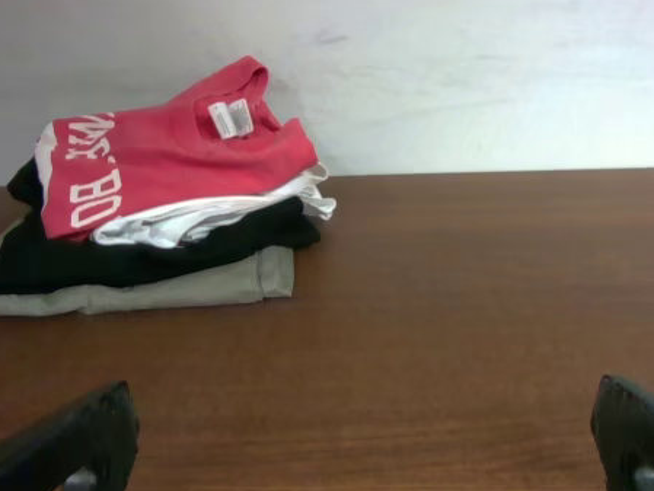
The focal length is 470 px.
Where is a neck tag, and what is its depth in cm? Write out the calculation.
Location: (223, 117)
Endpoints: (214, 124), (249, 113)
Apparent span = sqrt((249 - 214)^2 + (124 - 113)^2) = 37 px
True span ≈ 3.4 cm
Depth = focal length * true span / apparent span = 470 * 3.4 / 37 = 43.2 cm
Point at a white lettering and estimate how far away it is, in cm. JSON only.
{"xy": [105, 184], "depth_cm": 39.1}
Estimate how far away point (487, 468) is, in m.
0.265
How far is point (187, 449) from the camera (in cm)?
27.9
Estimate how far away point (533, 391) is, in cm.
31.1
